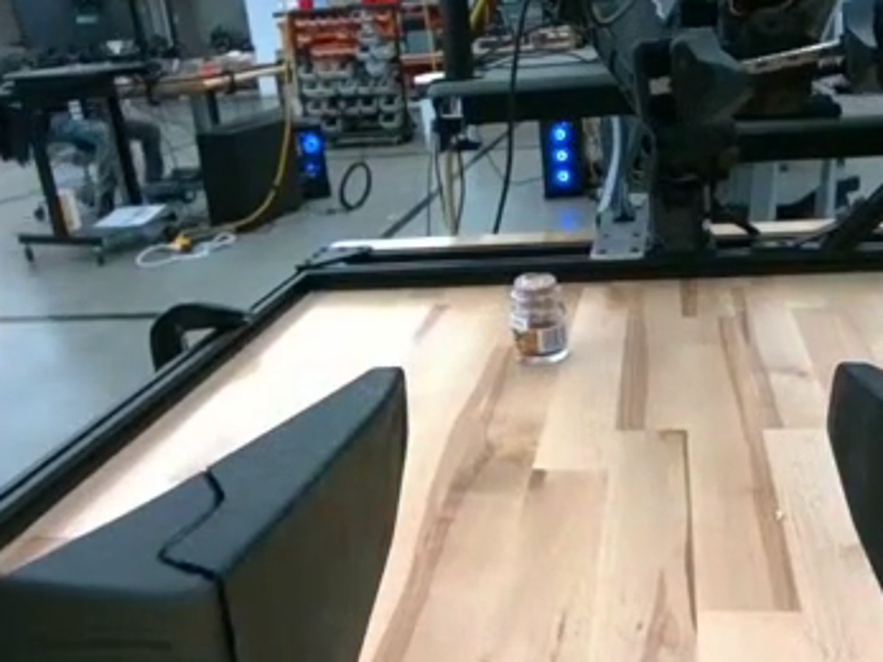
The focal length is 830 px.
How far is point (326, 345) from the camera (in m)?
0.680
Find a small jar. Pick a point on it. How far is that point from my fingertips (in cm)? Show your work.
Where the fingertips would meet: at (621, 399), depth ≈ 11.0 cm
Small jar: at (540, 306), depth ≈ 60.4 cm
Ahead = object depth − fingertip depth = 60.4 − 11.0 = 49.4 cm
Right of the fingertips ≈ -1.3 cm
Down from the fingertips ≈ 1.9 cm
Total distance = √(ahead² + right² + down²) = √(49.4² + (-1.3)² + 1.9²) = 49.5 cm
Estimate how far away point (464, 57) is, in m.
1.316
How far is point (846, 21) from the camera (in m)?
0.524
